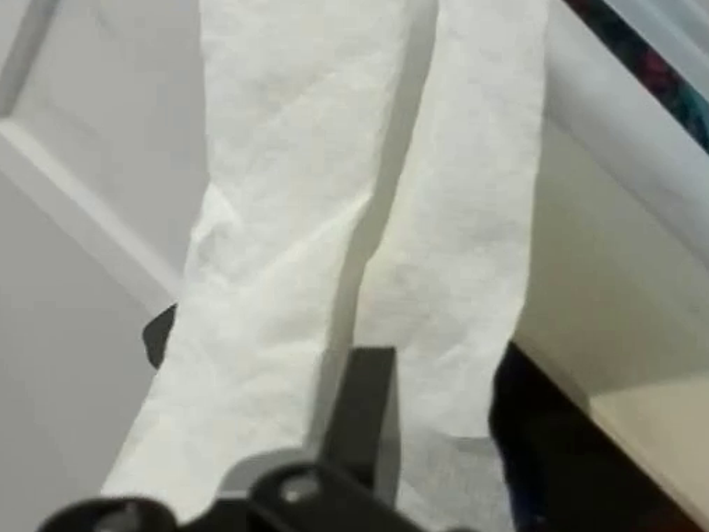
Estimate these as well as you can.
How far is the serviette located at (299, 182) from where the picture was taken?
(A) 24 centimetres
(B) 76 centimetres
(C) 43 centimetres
A
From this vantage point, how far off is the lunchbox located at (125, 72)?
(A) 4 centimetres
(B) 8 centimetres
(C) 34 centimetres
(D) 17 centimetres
C
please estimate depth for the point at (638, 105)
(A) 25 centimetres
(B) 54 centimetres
A
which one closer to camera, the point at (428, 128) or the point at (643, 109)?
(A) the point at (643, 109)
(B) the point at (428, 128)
B
